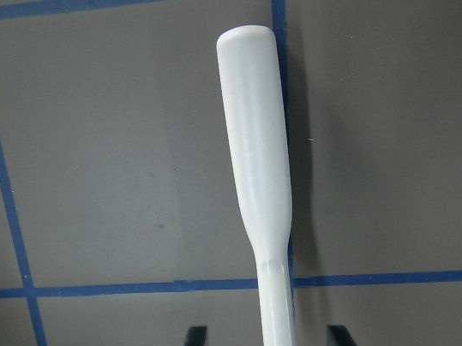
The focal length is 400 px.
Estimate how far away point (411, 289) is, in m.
0.343
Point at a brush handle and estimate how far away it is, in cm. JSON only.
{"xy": [246, 49], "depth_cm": 24.5}
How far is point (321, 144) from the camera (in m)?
0.314
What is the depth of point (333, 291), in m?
0.348
